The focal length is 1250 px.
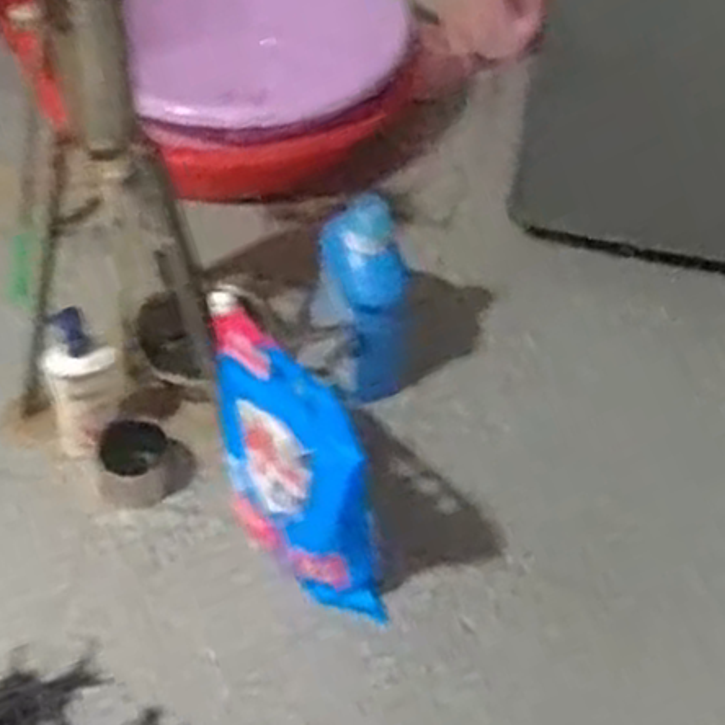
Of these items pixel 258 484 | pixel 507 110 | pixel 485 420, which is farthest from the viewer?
pixel 507 110

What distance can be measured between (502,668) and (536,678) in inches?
1.69

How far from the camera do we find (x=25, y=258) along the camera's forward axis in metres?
1.537

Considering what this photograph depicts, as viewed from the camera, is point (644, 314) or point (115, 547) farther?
point (644, 314)

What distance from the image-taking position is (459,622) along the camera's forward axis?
5.140ft

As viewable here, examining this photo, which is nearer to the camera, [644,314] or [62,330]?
[62,330]

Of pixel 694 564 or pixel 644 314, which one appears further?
pixel 644 314

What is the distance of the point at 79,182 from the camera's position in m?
1.463

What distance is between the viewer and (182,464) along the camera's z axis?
5.532 feet

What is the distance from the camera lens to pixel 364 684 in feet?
4.950

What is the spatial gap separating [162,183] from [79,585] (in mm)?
517

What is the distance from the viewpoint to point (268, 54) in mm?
2162

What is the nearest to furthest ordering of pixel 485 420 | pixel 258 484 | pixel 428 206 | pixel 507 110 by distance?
1. pixel 258 484
2. pixel 485 420
3. pixel 428 206
4. pixel 507 110

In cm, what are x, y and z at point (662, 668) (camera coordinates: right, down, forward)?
(36.5, 37.3, 156.8)

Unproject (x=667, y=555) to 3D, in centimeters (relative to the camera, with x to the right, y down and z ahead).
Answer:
(39.3, 24.9, 165.6)

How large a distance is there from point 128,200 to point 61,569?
18.84 inches

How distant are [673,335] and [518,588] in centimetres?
47.3

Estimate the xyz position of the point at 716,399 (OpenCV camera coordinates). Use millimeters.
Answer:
(488, 50, 1767)

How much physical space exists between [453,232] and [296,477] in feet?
2.087

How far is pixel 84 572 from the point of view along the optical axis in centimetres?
158.8

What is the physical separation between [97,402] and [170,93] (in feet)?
2.781

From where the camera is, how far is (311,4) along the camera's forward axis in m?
2.094

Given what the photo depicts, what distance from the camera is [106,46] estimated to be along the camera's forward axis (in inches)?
53.34
